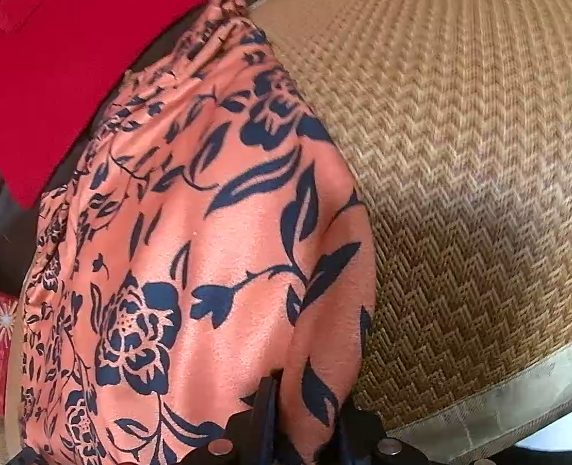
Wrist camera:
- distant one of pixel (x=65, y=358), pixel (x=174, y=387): pixel (x=65, y=358)
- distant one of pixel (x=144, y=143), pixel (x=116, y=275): pixel (x=144, y=143)
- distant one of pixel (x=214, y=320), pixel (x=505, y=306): pixel (x=214, y=320)
